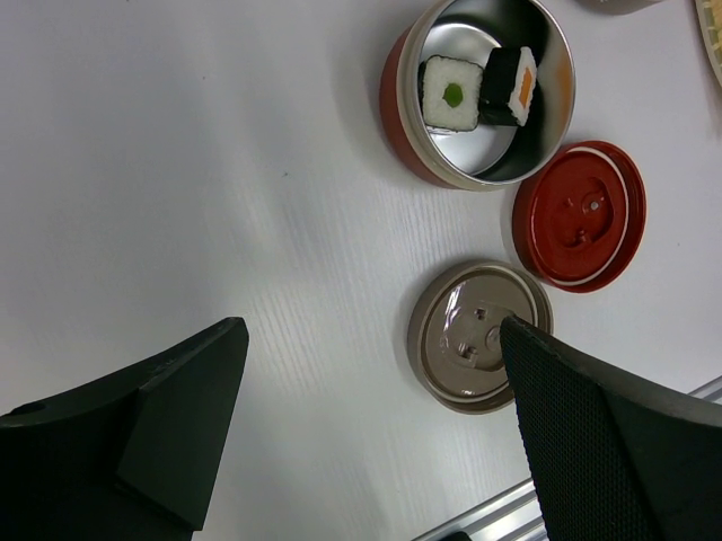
The fingertips would come level with the brown lid seen at (455, 346) after a forward move of 3.4 in.
Distance from the claw tips to the red lid seen at (580, 213) is estimated at 10.6 in.
The off-center distance of the brown lid seen at (455, 346) from the gripper centerline is 2.5 in to the right.
